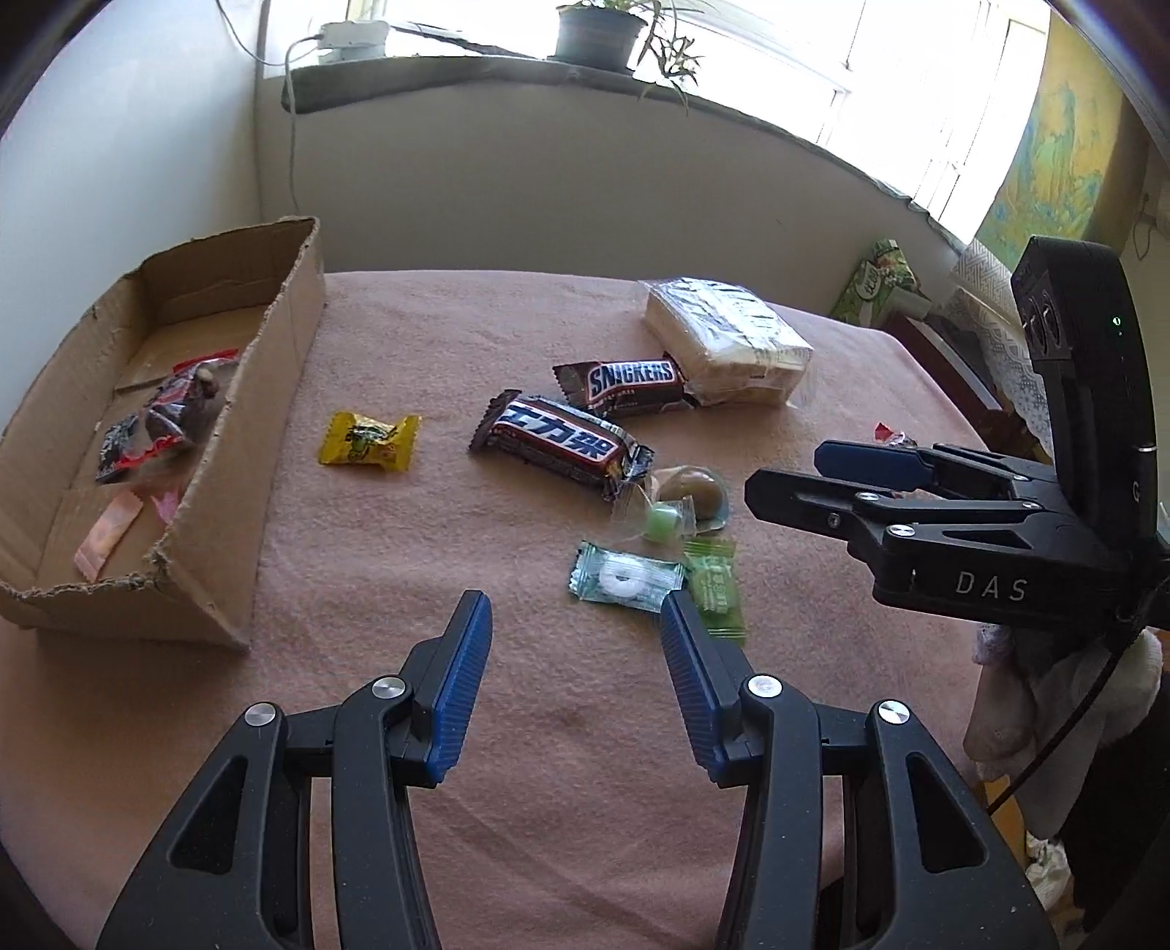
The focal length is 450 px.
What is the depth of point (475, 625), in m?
0.10
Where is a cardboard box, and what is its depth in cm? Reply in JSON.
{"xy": [249, 288], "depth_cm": 23.5}
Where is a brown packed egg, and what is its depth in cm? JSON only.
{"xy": [692, 483], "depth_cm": 20.2}
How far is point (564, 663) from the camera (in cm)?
15.1
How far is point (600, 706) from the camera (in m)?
0.14
